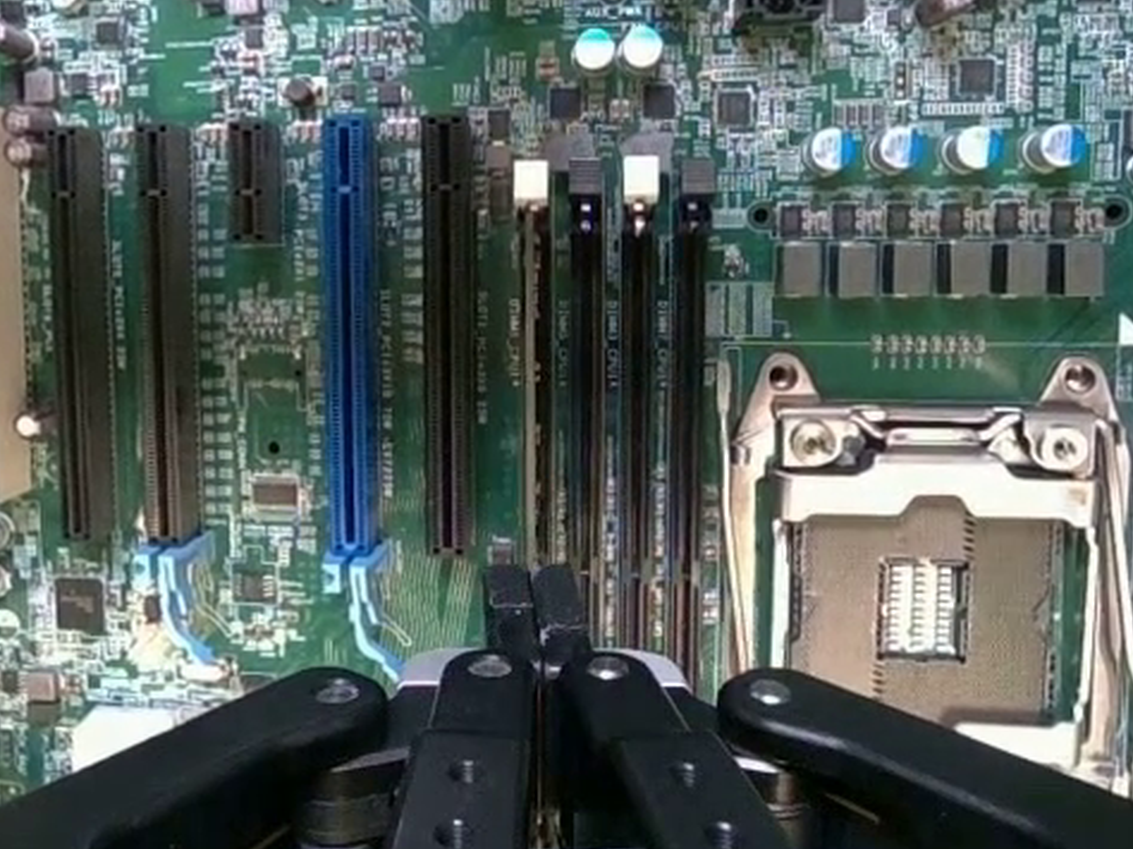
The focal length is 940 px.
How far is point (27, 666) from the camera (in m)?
0.220
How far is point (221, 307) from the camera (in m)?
0.207
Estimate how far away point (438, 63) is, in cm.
19.6
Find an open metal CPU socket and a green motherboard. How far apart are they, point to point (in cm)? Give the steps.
Open metal CPU socket: pixel (919, 577), depth ≈ 18.8 cm
Green motherboard: pixel (264, 436), depth ≈ 20.7 cm
Difference across the image ≈ 13.8 cm
Depth difference = 20.7 - 18.8 = 1.9 cm
Straight-line distance = √(difference across the image² + depth difference²) = √(13.8² + 1.9²) = 13.9 cm
